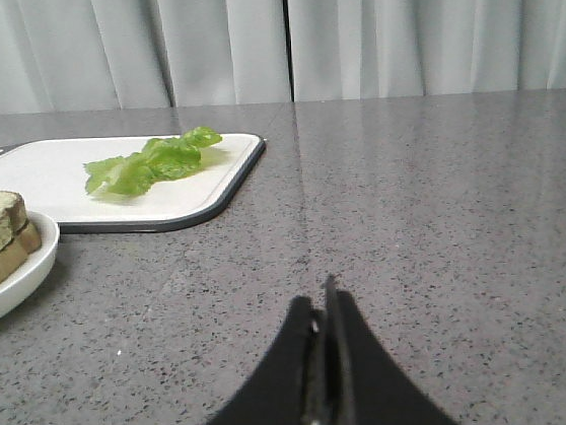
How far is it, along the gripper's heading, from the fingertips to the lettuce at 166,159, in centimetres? 36.8 centimetres
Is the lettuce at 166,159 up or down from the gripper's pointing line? down
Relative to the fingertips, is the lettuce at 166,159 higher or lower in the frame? higher
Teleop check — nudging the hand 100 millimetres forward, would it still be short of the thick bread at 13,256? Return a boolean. true
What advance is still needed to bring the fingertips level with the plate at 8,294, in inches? 6.0 inches
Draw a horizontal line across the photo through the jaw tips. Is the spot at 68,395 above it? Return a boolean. false
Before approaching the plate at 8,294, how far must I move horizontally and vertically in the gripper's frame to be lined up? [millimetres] left: 179 millimetres; down: 84 millimetres
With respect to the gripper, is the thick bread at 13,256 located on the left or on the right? left
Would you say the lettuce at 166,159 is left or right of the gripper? left
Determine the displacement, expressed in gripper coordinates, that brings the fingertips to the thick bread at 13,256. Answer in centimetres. left: 20.6 centimetres; down: 8.6 centimetres; forward: 20.4 centimetres
